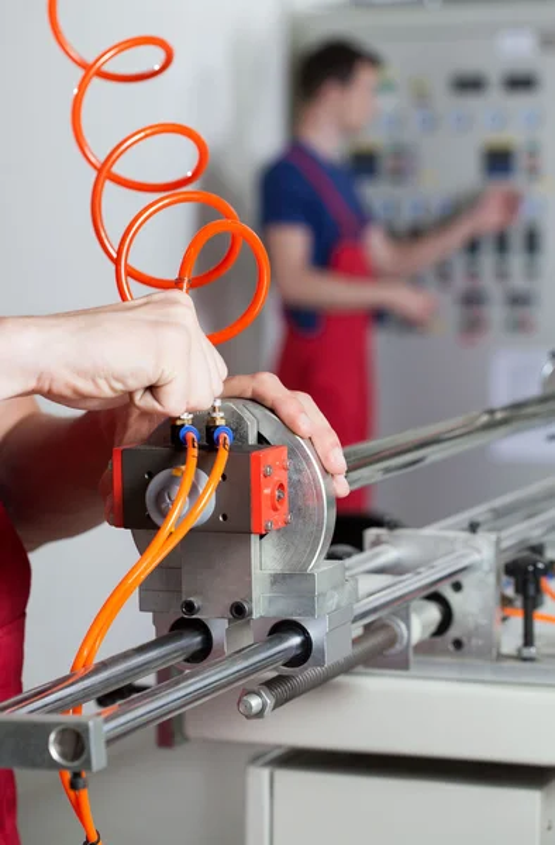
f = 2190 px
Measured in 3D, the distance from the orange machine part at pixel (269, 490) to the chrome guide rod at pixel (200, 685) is 19 cm.
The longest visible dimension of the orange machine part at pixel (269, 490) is 7 cm.
